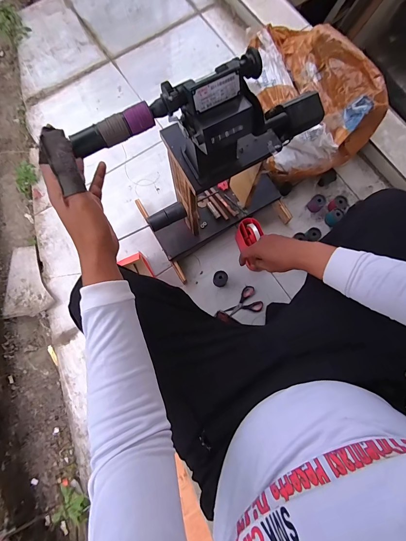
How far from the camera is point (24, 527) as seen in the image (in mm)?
713

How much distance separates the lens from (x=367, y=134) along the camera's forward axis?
85.5 centimetres

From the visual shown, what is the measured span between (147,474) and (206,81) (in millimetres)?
470

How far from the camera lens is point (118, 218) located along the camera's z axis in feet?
2.991

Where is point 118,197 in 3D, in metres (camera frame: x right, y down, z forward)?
(-0.284, -0.243, 0.929)

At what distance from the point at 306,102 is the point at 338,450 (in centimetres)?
57.4

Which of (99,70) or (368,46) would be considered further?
(368,46)

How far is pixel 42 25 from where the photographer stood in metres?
1.087

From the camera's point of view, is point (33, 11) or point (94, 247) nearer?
point (94, 247)

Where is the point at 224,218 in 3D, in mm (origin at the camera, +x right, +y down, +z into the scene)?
(65, -158, 846)

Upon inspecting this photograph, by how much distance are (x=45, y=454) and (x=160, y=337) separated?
2.060 ft

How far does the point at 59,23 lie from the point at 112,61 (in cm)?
28.2

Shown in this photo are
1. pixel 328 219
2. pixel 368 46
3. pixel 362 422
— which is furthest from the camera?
pixel 368 46

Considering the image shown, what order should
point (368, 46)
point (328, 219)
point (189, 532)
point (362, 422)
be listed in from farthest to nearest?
1. point (368, 46)
2. point (328, 219)
3. point (189, 532)
4. point (362, 422)

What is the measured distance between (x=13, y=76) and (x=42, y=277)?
0.841m

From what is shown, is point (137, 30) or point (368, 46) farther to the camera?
point (368, 46)

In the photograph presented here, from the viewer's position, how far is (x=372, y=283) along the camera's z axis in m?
0.447

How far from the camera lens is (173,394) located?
0.483 meters

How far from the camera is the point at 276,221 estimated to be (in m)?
0.944

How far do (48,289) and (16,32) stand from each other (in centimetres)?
103.8

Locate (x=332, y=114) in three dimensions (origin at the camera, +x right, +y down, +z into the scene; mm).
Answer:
(385, -462, 821)

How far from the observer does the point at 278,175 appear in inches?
34.57

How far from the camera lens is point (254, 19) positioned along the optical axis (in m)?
1.017
